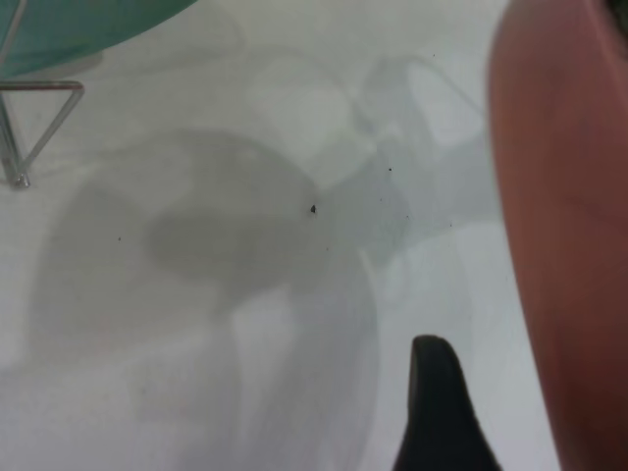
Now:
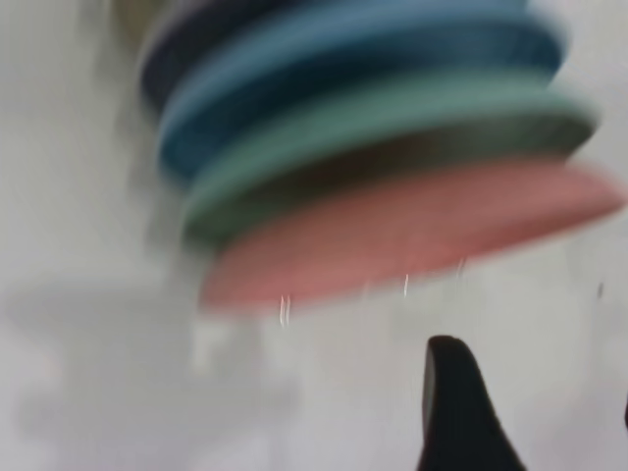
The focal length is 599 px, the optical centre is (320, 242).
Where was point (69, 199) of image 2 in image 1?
out of view
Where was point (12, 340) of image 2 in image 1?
out of view
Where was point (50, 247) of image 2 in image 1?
out of view
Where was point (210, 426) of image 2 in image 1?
out of view
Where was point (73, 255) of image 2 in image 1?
out of view
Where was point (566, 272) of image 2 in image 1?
[348, 33]
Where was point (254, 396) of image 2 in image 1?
out of view
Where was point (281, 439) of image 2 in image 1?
out of view
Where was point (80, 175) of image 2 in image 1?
out of view
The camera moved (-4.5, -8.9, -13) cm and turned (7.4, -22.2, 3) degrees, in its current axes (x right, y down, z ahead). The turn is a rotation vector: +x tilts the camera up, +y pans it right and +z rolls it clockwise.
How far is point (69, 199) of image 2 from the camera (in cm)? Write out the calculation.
In image 1: out of view, so can't triangulate
Depth by eye ≈ 33.2 cm
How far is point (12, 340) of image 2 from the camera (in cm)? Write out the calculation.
In image 1: out of view, so can't triangulate
Depth by eye ≈ 31.6 cm
